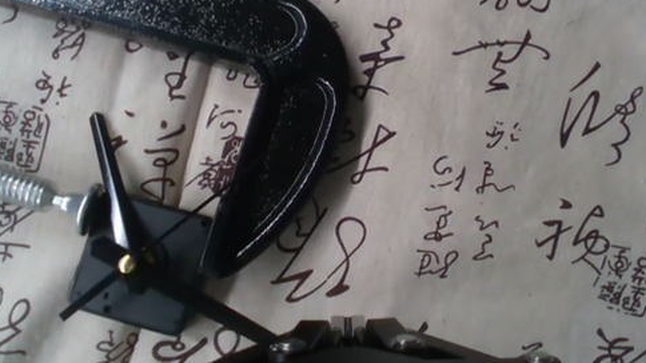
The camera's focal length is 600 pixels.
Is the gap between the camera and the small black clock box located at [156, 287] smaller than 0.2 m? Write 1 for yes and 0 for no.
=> 0
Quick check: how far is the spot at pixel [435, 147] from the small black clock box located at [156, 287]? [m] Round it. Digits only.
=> 0.14
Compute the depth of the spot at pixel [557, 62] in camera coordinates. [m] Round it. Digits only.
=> 0.29
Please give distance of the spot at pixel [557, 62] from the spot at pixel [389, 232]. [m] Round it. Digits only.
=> 0.12
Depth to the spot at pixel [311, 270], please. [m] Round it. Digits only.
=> 0.29
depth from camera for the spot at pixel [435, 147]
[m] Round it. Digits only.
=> 0.29
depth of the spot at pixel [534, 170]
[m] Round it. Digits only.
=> 0.28
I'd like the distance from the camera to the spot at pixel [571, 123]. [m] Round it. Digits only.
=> 0.28
